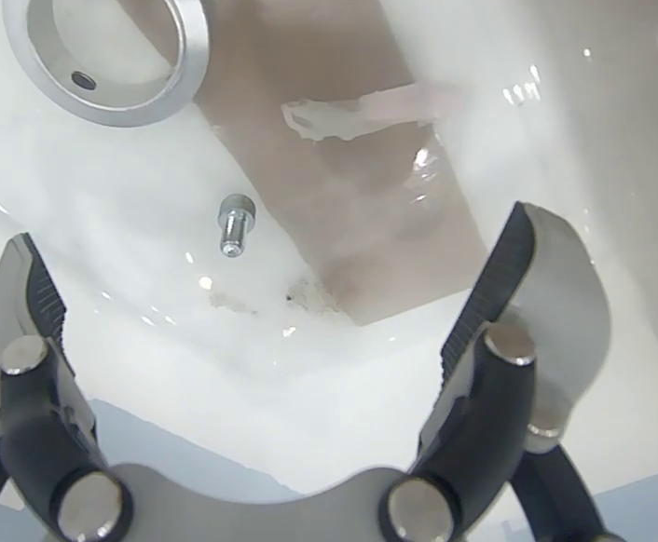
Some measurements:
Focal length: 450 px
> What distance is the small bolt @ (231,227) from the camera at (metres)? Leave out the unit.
0.149
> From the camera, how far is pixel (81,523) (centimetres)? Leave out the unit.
5.5
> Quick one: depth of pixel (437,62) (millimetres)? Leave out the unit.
127
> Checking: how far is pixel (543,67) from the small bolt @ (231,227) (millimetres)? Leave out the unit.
104
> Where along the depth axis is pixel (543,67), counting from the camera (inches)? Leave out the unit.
5.2
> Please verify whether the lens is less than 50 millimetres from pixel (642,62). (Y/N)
N
